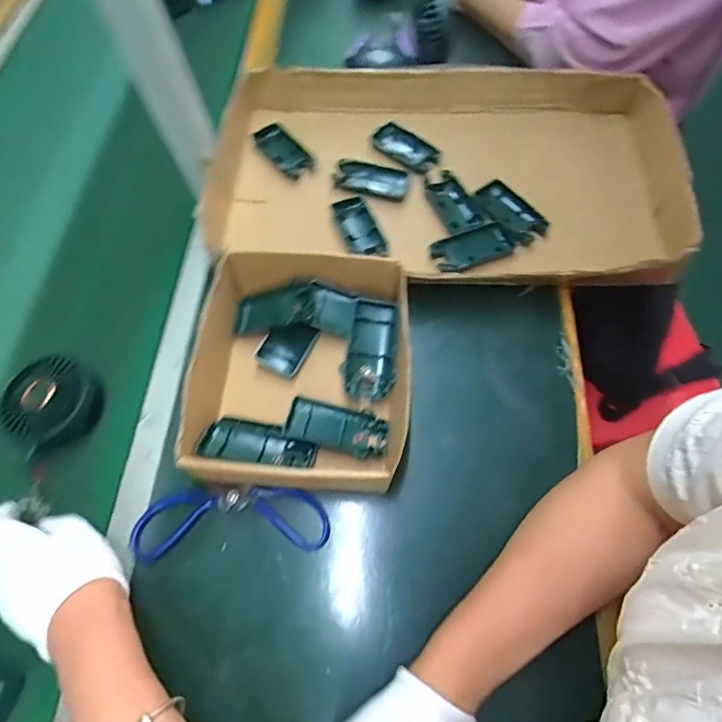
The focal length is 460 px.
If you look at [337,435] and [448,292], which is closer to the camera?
[337,435]

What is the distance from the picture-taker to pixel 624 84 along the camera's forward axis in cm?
57.8

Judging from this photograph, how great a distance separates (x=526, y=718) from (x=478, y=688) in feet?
0.164

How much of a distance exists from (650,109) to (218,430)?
67.6cm

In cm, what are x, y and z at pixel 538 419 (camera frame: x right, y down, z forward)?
(17.0, 5.6, 44.3)

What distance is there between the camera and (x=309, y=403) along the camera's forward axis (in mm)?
434

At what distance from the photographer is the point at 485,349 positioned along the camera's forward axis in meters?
0.484

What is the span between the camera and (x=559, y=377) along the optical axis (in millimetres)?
463

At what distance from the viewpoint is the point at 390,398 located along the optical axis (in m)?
0.442

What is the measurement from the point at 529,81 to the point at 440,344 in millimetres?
377

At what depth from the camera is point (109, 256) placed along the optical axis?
559 mm

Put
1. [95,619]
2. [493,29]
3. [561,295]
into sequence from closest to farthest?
[95,619]
[561,295]
[493,29]

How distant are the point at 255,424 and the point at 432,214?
317 mm

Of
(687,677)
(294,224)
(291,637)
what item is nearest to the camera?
(687,677)

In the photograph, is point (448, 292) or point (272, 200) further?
point (272, 200)

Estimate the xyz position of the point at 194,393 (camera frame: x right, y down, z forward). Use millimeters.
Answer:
(-145, 28, 402)

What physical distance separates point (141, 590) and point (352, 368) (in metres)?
0.264

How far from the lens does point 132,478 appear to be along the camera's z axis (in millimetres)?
438

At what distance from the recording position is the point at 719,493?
0.907 feet

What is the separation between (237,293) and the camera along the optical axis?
478 mm

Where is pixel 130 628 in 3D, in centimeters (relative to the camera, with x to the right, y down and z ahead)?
(-16.2, 18.8, 32.5)

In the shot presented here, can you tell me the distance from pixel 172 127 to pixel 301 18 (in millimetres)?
572
